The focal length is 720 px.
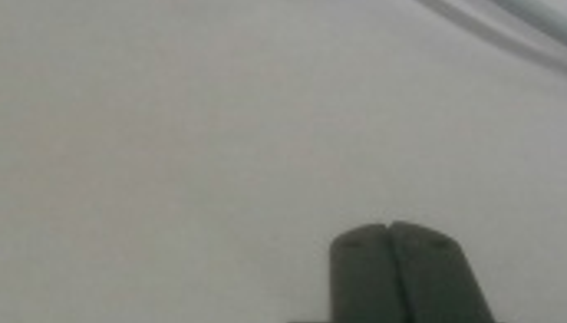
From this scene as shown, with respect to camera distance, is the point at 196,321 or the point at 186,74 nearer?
the point at 196,321

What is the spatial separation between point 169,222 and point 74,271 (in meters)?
0.03

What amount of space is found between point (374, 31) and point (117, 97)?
0.271 ft

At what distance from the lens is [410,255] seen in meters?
0.10

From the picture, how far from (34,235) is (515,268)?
121mm

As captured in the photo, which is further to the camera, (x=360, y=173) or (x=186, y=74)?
(x=186, y=74)

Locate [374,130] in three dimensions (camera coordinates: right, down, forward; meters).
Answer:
(0.026, -0.009, 0.205)

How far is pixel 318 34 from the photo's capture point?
0.759 ft

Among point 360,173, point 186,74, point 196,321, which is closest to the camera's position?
point 196,321

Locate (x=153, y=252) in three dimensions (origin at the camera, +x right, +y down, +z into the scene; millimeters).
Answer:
(-32, 23, 178)

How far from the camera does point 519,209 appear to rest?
0.19 metres

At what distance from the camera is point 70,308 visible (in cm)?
16.8

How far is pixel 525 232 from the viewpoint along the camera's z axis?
18.3 cm

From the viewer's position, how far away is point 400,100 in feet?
0.70

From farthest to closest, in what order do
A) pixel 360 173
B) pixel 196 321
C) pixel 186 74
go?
pixel 186 74 → pixel 360 173 → pixel 196 321

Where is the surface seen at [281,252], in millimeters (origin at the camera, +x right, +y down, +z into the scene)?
(0, 23, 178)

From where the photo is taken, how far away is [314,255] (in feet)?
0.58

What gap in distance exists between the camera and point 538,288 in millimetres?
172

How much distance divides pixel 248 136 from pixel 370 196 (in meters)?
0.04

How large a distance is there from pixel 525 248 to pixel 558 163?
33 millimetres

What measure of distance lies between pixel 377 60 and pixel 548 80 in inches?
2.08

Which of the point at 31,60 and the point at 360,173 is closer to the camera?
the point at 360,173

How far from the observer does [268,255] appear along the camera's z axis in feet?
0.58
